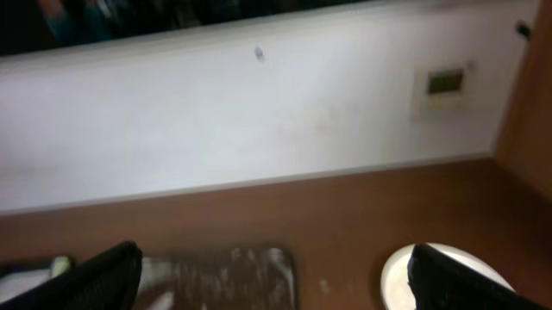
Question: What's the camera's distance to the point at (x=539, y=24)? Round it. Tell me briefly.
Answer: In this image, the depth of the point at (x=539, y=24) is roughly 22 in.

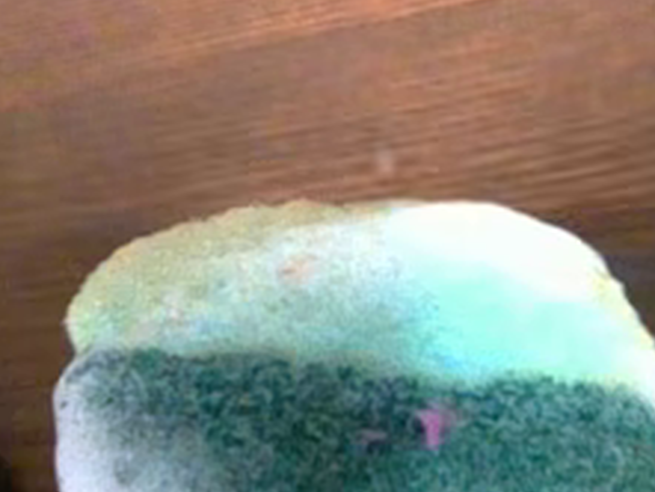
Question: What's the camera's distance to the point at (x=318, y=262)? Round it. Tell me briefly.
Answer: In this image, the depth of the point at (x=318, y=262) is roughly 3 in.

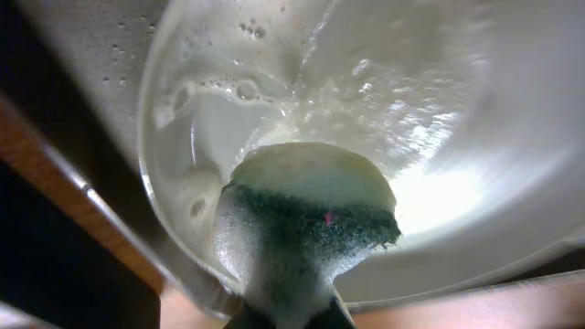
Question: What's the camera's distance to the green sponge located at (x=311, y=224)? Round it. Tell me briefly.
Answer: In this image, the depth of the green sponge located at (x=311, y=224) is roughly 3 in.

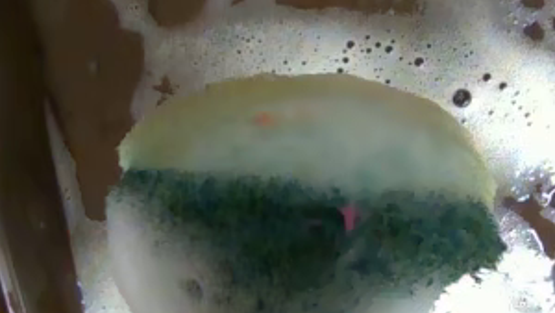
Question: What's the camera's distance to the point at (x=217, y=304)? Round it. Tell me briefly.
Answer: In this image, the depth of the point at (x=217, y=304) is roughly 3 in.

